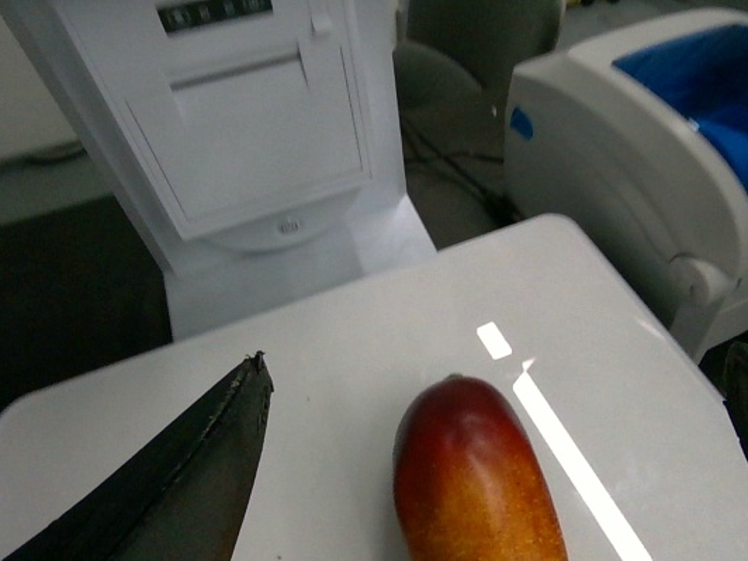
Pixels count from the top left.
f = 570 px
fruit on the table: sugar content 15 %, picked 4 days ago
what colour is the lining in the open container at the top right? the lining is blue.
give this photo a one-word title mango
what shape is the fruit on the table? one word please oval
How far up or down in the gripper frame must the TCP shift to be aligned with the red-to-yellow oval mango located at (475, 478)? down: 4.4 in
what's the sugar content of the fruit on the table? 15 %
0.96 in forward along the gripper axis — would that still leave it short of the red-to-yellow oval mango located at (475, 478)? yes
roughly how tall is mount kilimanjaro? about 5,895 metres
